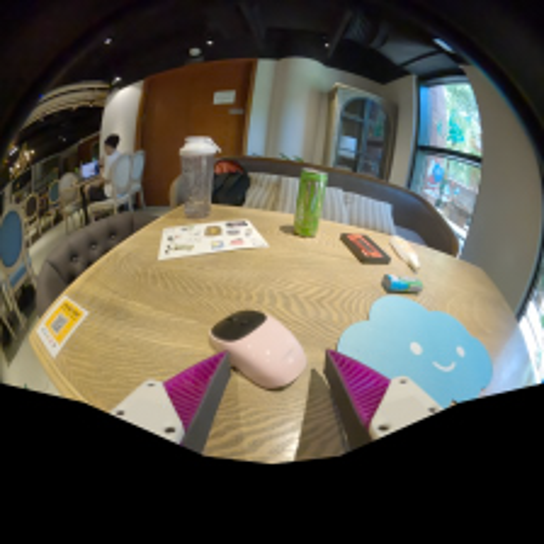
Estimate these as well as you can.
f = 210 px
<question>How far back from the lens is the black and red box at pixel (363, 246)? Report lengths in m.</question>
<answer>0.445 m</answer>
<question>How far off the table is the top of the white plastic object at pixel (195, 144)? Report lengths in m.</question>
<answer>0.216 m</answer>
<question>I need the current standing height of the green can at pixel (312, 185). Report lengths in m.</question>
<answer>0.142 m</answer>
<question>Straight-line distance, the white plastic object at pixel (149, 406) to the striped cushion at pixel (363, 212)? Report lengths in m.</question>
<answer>1.349 m</answer>
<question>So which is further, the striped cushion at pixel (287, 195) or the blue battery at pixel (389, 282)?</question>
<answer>The striped cushion</answer>
